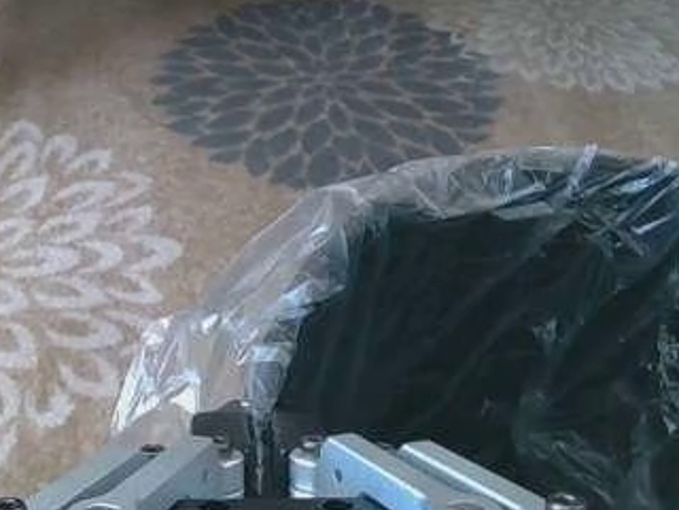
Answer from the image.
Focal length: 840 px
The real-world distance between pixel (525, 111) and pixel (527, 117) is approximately 1.2 cm.
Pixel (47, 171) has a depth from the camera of 78.3 cm.
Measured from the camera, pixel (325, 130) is 86.7 cm away.
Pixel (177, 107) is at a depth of 87.4 cm.
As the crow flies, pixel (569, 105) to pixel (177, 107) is 41.7 cm.
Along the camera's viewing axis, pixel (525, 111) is 91.8 cm out.
